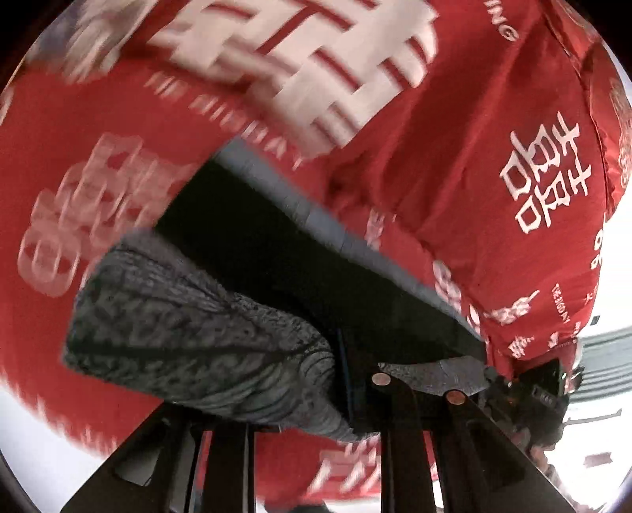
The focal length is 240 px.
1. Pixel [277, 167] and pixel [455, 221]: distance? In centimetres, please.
31.5
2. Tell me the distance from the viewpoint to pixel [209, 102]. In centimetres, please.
24.7
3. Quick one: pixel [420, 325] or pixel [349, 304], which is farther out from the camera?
pixel [420, 325]
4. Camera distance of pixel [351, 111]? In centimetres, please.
26.0
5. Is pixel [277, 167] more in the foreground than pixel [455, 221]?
Yes
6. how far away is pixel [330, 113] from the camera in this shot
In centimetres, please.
26.3
